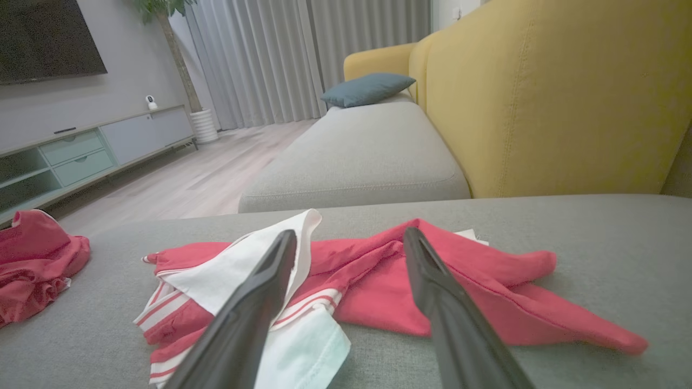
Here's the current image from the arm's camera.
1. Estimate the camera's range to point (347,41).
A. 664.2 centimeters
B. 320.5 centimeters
B
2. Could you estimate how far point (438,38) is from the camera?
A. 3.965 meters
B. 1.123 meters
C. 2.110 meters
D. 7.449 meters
B
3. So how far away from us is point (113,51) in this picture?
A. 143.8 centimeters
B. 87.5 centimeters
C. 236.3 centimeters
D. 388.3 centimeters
C
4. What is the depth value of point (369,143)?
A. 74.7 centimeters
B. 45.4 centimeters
A
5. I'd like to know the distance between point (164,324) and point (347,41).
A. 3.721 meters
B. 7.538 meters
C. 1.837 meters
A
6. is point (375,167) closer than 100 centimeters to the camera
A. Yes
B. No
A
